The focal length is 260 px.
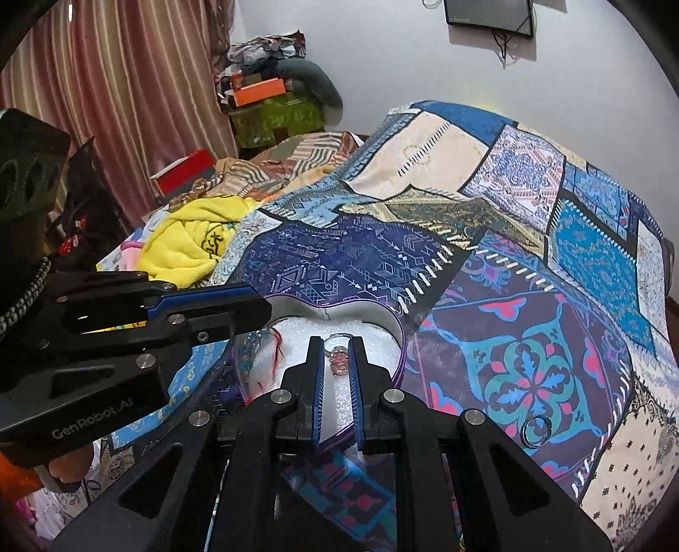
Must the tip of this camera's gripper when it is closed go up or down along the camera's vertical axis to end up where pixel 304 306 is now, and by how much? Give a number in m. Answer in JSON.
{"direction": "up", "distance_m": 0.020}

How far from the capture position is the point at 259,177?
0.782 metres

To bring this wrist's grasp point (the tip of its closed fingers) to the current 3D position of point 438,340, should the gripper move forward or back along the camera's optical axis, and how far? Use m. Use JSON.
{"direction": "forward", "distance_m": 0.031}

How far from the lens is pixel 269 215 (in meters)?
0.347

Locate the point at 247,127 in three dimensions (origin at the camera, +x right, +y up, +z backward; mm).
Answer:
(-502, 926, -1332)

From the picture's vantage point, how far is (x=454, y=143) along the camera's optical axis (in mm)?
431

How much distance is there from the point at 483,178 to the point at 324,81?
127.6cm

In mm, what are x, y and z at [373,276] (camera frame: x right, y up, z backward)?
(33, 4, -203)

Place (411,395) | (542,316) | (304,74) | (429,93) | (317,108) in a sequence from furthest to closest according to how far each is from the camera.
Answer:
(317,108) > (304,74) > (429,93) > (542,316) > (411,395)

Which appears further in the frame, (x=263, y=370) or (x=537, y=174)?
(x=537, y=174)

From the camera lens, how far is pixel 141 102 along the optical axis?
1001 millimetres

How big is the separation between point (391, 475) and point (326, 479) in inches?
1.44

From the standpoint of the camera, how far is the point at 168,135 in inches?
48.90

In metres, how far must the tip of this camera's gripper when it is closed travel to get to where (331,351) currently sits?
0.014

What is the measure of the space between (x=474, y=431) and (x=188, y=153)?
73.86 inches

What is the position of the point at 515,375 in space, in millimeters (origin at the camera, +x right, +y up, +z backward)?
(119, -61, -129)

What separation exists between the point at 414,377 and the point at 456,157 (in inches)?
17.49

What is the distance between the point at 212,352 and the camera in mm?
236

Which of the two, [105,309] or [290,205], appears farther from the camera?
[290,205]

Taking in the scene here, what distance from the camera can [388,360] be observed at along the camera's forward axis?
133mm

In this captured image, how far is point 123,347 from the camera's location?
6.8cm

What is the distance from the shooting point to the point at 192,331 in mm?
93

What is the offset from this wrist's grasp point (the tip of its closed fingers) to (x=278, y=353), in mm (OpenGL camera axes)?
(-33, -8, -26)

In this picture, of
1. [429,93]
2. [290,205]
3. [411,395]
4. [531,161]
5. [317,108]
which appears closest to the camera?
[411,395]

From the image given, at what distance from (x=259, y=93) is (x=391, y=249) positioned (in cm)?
137.9

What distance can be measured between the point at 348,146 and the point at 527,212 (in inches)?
26.39

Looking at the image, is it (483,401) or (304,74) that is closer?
(483,401)
